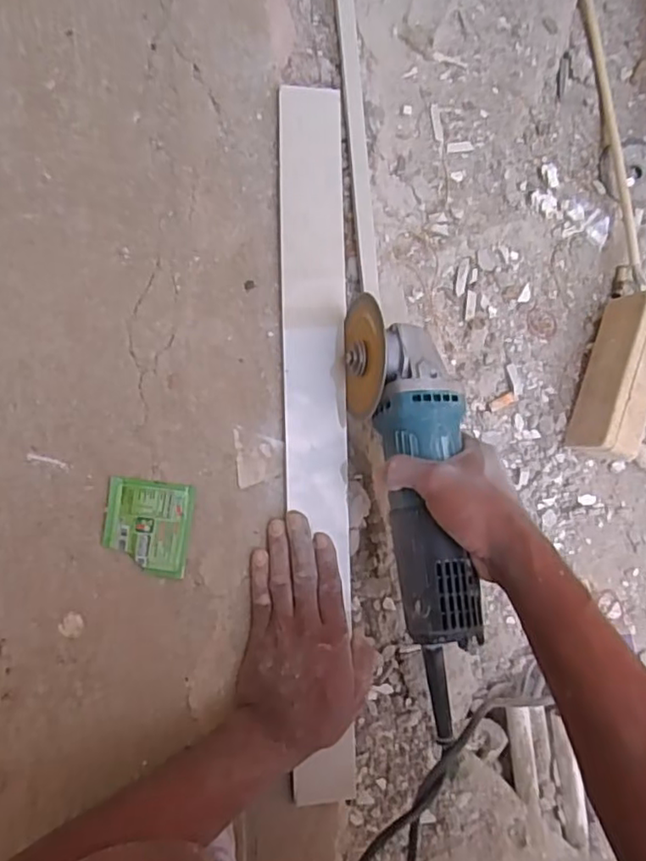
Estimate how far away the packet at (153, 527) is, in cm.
50.4
